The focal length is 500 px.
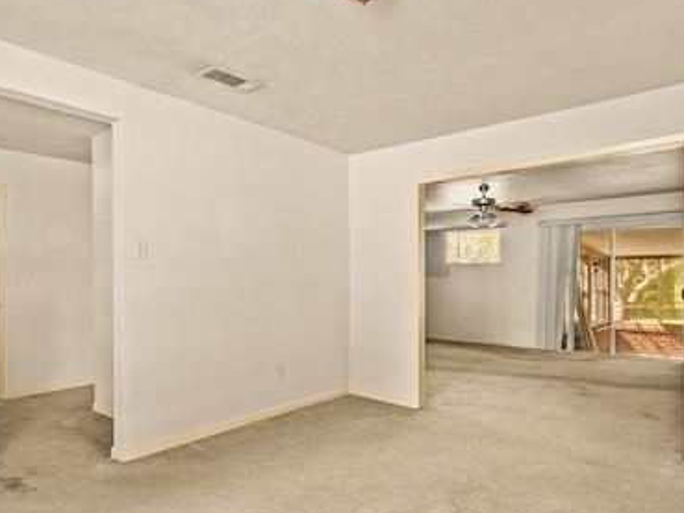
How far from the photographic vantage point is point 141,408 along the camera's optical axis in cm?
323

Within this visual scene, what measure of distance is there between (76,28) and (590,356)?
26.8 ft

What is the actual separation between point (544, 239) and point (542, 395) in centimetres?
440

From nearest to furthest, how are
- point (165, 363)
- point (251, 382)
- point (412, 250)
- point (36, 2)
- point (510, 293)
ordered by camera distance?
point (36, 2) → point (165, 363) → point (251, 382) → point (412, 250) → point (510, 293)

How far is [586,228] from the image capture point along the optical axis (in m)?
8.90

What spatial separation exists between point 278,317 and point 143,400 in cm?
148

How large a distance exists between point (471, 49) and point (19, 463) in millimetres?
3782

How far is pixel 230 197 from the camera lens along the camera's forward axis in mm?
3995

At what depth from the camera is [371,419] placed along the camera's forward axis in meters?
4.27

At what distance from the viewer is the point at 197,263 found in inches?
145

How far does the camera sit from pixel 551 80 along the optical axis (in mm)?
3513

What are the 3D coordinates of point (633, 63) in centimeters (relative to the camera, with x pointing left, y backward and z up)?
(-170, -332, 114)

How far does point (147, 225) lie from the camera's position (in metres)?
3.35

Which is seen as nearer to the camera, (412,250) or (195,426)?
(195,426)

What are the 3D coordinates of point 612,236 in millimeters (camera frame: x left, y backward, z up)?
(-4289, -8793, 297)

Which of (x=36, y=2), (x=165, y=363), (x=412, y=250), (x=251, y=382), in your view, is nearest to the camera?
(x=36, y=2)

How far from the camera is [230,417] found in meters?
3.87

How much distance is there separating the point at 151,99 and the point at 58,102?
2.23 feet

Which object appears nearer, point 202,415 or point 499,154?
point 202,415

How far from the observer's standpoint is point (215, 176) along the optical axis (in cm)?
387

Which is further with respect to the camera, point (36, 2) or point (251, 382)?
point (251, 382)

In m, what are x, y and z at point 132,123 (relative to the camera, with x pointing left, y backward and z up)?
(1.46, -3.28, 0.91)

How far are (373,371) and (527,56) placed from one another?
10.2 ft
